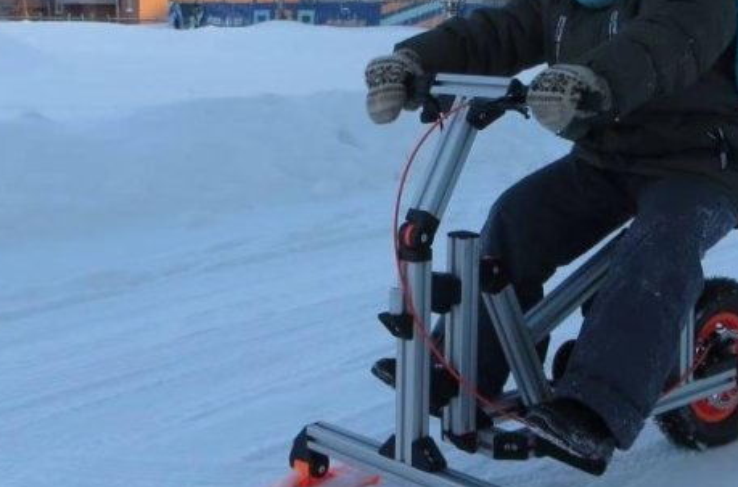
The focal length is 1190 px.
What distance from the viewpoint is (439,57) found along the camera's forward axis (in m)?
3.11

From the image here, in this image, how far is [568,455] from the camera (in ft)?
8.69

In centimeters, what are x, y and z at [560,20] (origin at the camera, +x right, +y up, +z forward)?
(50, 58, 311)

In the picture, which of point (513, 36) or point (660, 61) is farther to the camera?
point (513, 36)

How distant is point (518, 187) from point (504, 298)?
47 centimetres

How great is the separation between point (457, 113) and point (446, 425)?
0.74 metres

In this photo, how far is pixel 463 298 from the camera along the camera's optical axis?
274cm

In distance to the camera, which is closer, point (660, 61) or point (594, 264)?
point (660, 61)

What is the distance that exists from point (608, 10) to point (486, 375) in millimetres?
966

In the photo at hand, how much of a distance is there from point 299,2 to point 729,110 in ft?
76.8

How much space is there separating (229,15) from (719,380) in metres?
25.9

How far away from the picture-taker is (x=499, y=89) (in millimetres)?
2600

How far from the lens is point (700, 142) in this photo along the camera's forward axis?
295 centimetres

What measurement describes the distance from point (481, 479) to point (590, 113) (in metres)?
1.00

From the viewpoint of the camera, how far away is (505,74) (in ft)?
10.9

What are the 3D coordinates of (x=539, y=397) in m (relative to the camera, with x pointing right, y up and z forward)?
(0.42, -0.38, 2.96)

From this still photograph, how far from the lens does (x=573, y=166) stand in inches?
127

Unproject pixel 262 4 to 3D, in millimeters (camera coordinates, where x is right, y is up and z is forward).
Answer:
(-2447, 5534, 27134)

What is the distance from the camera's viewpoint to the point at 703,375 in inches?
129

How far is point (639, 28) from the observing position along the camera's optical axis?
264 cm
